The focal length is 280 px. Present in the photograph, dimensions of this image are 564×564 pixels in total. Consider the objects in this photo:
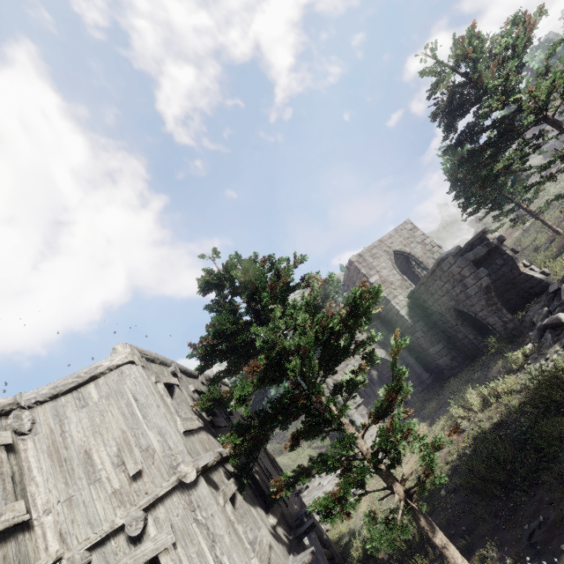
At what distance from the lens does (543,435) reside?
6.98 m

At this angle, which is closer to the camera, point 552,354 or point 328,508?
point 328,508

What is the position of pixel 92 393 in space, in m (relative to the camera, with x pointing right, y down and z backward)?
(-3.80, 2.24, -5.67)

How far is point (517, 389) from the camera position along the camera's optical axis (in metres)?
9.86

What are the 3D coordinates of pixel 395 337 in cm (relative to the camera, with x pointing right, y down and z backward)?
(283, 137, -704)

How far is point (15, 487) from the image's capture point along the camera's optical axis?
4.66 metres

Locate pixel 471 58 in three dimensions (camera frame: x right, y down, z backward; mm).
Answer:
(7263, -8584, -10836)

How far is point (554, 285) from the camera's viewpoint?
11.1 metres

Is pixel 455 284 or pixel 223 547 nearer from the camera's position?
pixel 223 547

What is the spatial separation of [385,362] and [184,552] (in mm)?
18351

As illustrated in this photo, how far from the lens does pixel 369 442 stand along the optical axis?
55.8 ft

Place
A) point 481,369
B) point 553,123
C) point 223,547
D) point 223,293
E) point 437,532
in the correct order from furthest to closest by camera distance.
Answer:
1. point 481,369
2. point 553,123
3. point 223,293
4. point 437,532
5. point 223,547

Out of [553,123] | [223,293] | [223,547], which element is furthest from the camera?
[553,123]

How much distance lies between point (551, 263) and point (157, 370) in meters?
19.4

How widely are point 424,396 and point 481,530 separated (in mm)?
11092

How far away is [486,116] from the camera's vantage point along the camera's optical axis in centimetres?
1034

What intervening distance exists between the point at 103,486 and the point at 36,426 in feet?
6.37

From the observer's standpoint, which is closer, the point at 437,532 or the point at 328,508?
the point at 328,508

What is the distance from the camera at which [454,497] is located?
28.0ft

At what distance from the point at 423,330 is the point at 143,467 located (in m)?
17.4

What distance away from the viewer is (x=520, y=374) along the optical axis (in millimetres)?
10867

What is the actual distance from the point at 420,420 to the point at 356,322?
12728 millimetres

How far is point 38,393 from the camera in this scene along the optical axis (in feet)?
18.7
